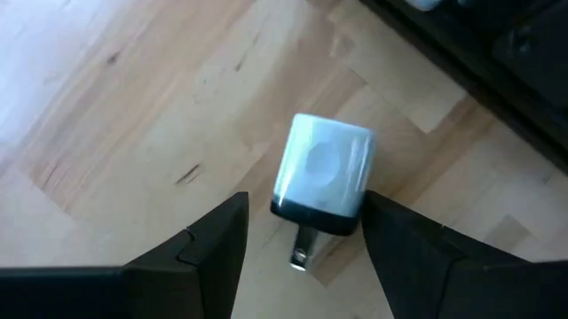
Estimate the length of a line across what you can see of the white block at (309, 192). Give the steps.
Physical span: about 2.8 cm
Endpoints: (274, 184), (361, 204)
Apparent span = sqrt((361 - 274)^2 + (204 - 184)^2) = 89 px
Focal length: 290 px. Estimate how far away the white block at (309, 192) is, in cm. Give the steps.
Distance from the camera = focal length * physical span / apparent span = 290 * 2.8 / 89 = 9.1 cm
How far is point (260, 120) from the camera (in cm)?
11.9
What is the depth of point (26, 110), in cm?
12.9
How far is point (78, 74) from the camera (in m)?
0.125
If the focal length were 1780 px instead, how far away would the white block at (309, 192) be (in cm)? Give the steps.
Distance from the camera = focal length * physical span / apparent span = 1780 * 2.8 / 89 = 56.0 cm
